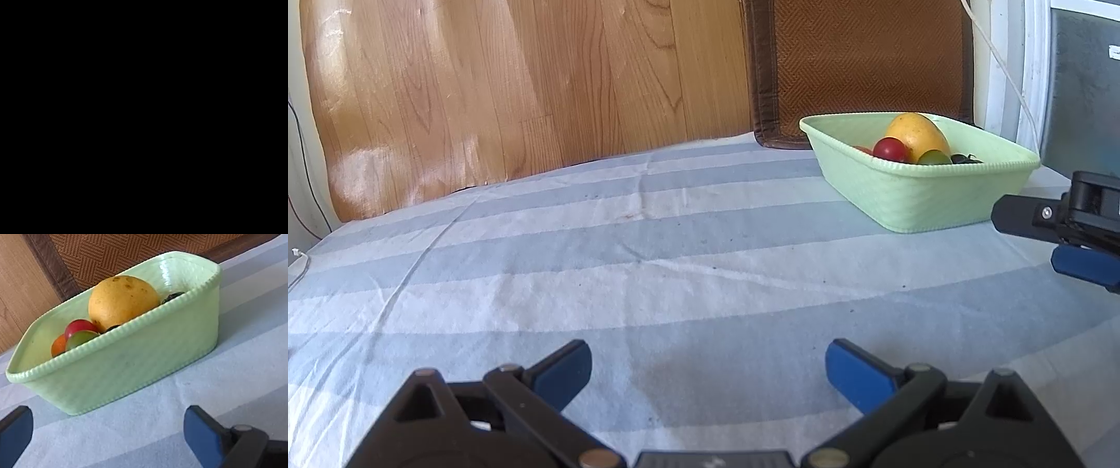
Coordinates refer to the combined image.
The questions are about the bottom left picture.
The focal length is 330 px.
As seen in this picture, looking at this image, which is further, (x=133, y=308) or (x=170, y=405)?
(x=133, y=308)

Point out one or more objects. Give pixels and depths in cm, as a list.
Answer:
- round dimpled yellow-orange fruit (122,301): 27.6 cm

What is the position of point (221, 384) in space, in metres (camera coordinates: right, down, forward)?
(0.049, 0.021, 0.205)

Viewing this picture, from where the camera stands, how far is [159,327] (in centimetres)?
21.1

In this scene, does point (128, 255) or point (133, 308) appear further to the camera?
point (128, 255)

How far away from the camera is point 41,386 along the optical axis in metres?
0.219

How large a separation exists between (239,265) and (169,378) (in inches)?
8.29

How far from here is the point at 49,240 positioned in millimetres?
481

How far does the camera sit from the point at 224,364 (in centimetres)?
22.2

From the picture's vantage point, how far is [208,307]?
21.9 cm

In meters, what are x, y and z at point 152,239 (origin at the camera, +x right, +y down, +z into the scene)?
(0.016, -0.173, 0.503)

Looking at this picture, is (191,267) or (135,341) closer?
(135,341)

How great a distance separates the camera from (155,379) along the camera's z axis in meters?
0.239

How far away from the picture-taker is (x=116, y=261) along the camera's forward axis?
0.511 meters

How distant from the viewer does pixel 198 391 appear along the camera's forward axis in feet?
0.689

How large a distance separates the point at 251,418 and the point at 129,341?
0.293 ft

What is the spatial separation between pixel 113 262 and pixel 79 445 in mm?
360

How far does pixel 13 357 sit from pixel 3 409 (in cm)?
8.9
